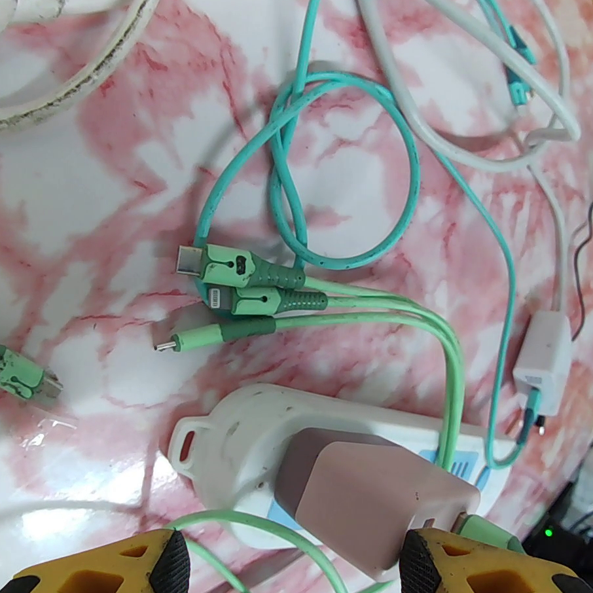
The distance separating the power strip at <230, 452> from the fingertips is 1.4 inches.
